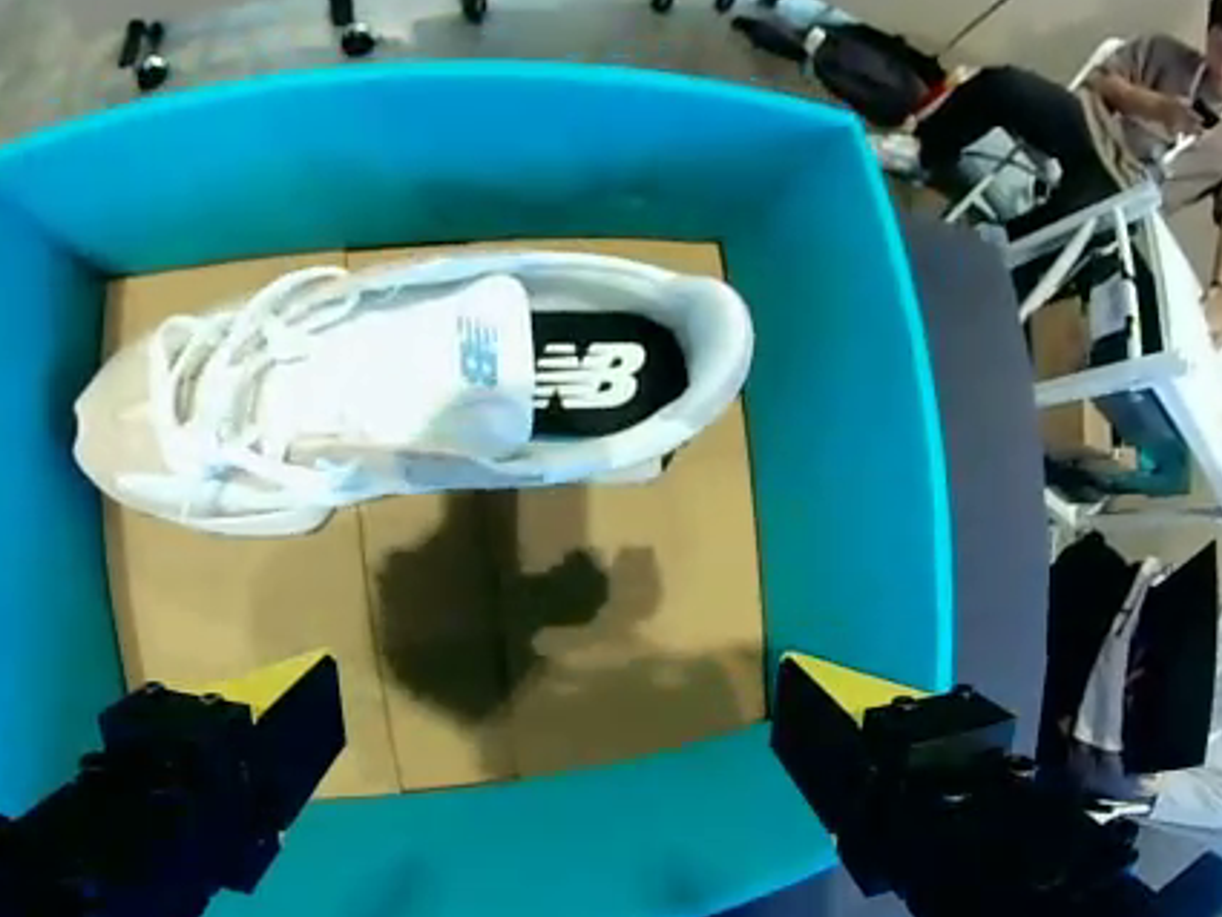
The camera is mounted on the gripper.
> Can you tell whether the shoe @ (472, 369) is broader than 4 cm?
yes
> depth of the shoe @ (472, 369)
19.4 cm
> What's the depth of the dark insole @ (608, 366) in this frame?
26.6 cm
